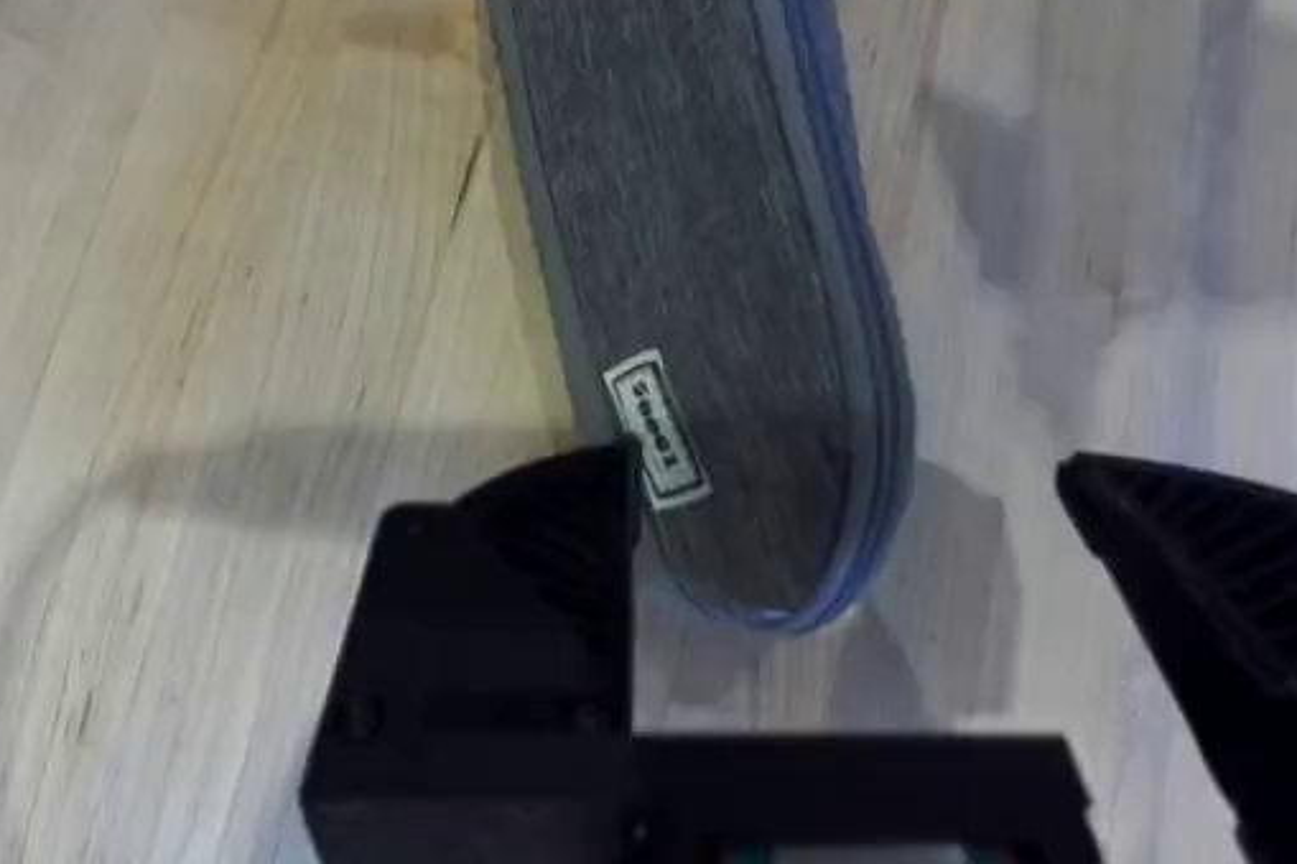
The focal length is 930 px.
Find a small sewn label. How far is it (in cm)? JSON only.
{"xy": [638, 381], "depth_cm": 23.2}
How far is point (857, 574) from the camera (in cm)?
19.8
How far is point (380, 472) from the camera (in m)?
0.257
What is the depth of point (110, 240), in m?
0.255
